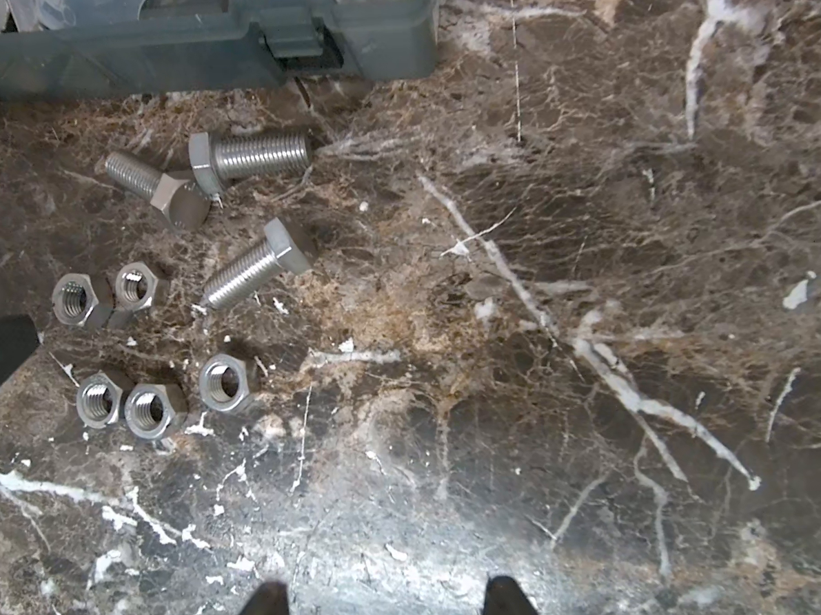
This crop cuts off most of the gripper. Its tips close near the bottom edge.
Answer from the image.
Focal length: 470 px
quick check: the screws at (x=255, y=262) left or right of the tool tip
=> Left!
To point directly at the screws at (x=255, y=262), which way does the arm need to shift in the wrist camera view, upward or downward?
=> The gripper should go up.
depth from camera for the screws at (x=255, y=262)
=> Roughly 20.0 cm.
